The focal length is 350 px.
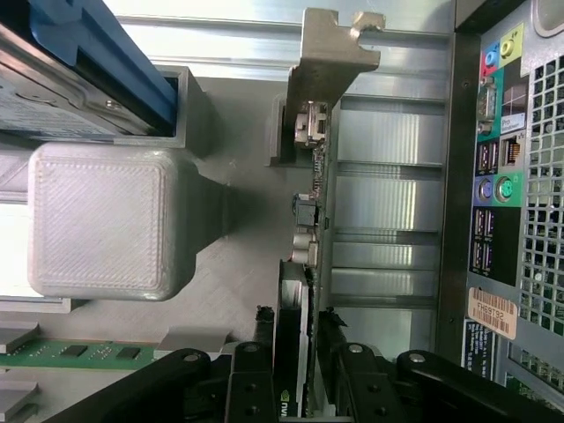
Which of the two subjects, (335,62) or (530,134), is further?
(530,134)

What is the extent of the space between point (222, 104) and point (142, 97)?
0.078m

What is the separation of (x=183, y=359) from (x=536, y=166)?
0.527 feet

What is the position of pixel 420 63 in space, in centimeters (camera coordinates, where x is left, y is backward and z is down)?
(-8.5, -20.9, -9.2)

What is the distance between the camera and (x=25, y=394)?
0.194 meters

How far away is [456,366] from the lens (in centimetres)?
9.5

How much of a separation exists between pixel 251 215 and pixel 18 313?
0.145 meters

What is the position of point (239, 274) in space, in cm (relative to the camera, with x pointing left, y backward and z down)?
(2.5, -20.4, 3.5)

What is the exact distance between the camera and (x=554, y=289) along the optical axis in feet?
0.451

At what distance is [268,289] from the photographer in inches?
8.04

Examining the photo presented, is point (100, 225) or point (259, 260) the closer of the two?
point (100, 225)

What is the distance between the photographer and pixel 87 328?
0.201 m

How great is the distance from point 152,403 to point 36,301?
147 millimetres

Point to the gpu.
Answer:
(309, 124)

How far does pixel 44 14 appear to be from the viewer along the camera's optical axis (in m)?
0.070

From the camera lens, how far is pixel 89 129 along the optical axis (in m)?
0.153

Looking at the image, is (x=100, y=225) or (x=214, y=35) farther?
(x=214, y=35)

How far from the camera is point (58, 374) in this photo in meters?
0.202
